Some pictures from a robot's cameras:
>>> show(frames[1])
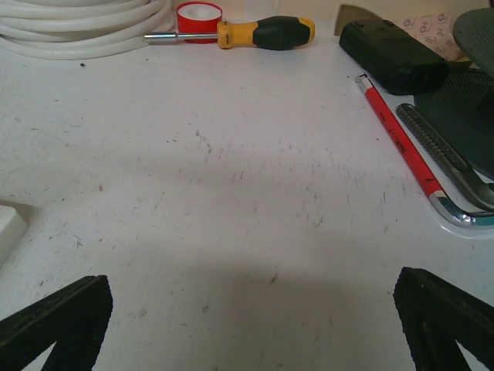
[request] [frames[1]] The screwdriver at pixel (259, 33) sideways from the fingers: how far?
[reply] Right by 0.9 centimeters
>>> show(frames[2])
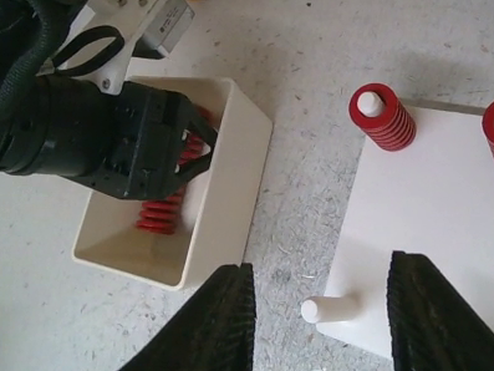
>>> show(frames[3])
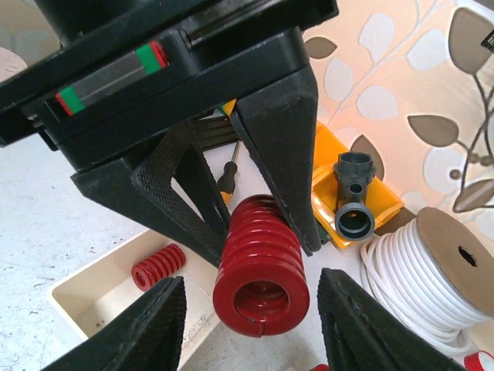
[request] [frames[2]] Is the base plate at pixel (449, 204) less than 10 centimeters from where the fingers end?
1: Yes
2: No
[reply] 2
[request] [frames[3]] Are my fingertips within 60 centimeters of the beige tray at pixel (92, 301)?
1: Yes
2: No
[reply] 1
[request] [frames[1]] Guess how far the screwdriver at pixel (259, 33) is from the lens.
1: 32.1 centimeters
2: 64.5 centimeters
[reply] 1
